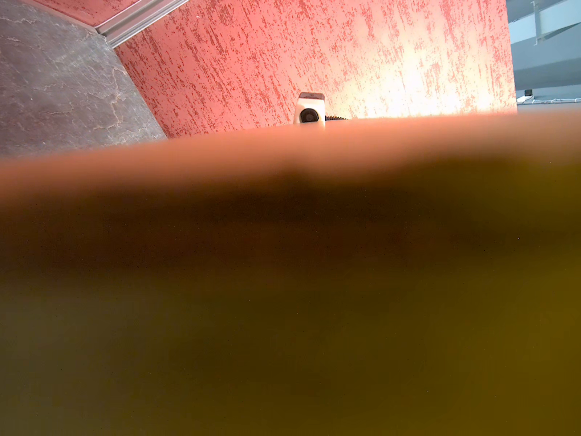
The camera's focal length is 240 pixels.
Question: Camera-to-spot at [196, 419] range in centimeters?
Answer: 4.4 cm.

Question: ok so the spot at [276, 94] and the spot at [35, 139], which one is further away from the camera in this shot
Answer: The spot at [276, 94].

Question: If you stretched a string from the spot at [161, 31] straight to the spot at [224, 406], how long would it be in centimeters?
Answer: 78.6 cm.

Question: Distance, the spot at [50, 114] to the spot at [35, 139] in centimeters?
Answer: 5.7 cm.

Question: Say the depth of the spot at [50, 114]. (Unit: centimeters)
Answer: 36.3 cm.

